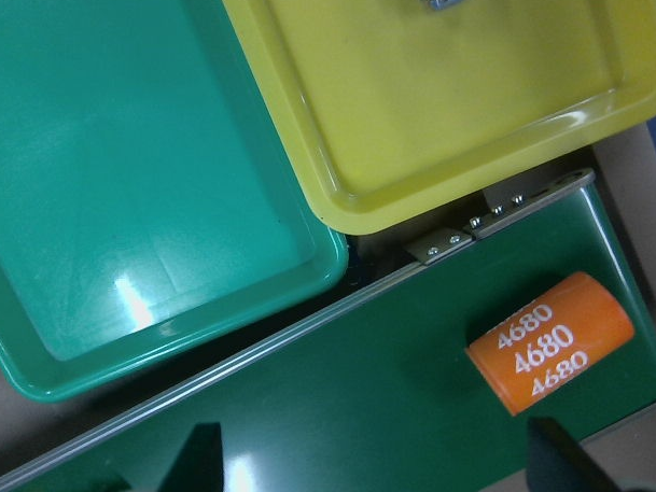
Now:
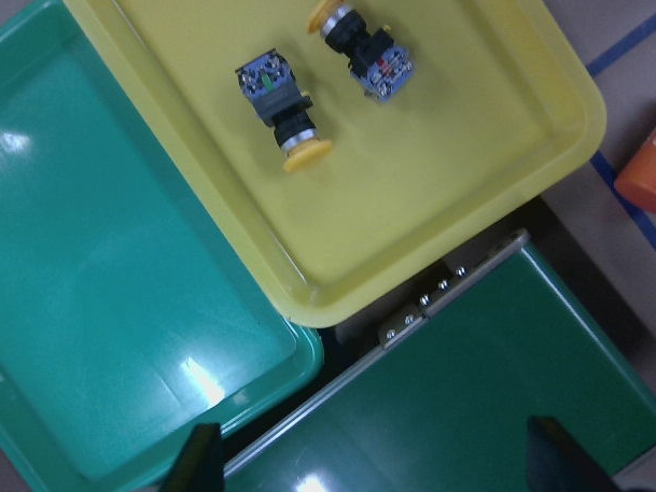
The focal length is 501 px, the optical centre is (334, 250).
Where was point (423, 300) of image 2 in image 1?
[474, 222]
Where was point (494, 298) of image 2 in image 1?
[547, 233]
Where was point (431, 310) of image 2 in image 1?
[483, 232]
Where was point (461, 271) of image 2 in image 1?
[518, 199]
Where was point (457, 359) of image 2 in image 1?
[495, 286]
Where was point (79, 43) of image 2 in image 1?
out of view
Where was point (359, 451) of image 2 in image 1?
[376, 363]
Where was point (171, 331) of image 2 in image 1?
[181, 211]
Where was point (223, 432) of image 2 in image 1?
[224, 326]
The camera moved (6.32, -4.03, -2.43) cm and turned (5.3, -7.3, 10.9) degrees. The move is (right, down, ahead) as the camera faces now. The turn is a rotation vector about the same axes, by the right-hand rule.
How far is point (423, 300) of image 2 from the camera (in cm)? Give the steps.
Match in image 1: (474, 222)
Lens distortion: small
Without the rotation = (474, 222) rotated by (-5.3, 7.3, -10.9) degrees = (541, 235)
Disparity in x = 541 − 423 = 118 px
Pixels from centre = 541 − 334 = 207 px
Depth = (focal length × move right − pixels from centre × move ahead) / disparity = (501 × 6.32 − 207 × (-2.43)) / 118 = (3166.32 − (-503.01)) / 118 = 3669.33 / 118 = 31.1 cm
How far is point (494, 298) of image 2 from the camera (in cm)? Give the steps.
Match in image 1: (547, 233)
Lens distortion: small
Without the rotation = (547, 233) rotated by (-5.3, 7.3, -10.9) degrees = (623, 231)
Disparity in x = 623 − 494 = 129 px
Pixels from centre = 623 − 334 = 289 px
Depth = (focal length × move right − pixels from centre × move ahead) / disparity = (501 × 6.32 − 289 × (-2.43)) / 129 = (3166.32 − (-702.27)) / 129 = 3868.59 / 129 = 30.0 cm
